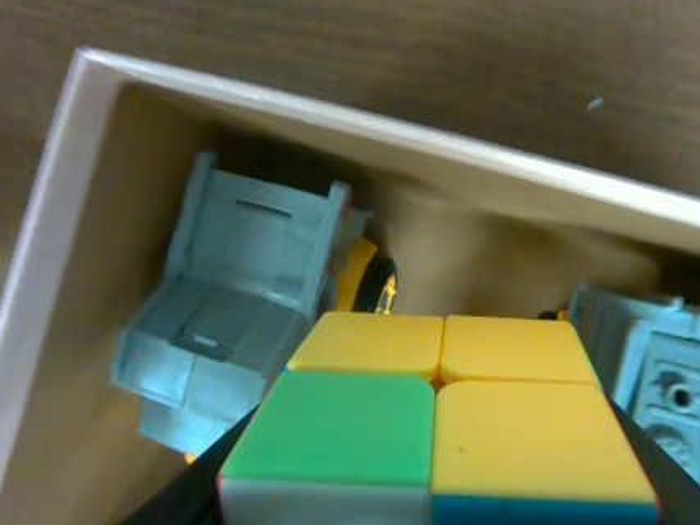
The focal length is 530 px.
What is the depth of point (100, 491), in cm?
16.6
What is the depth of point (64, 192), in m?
0.123
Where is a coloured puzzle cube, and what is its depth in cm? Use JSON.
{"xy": [359, 458], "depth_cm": 6.3}
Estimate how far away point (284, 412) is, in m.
0.072
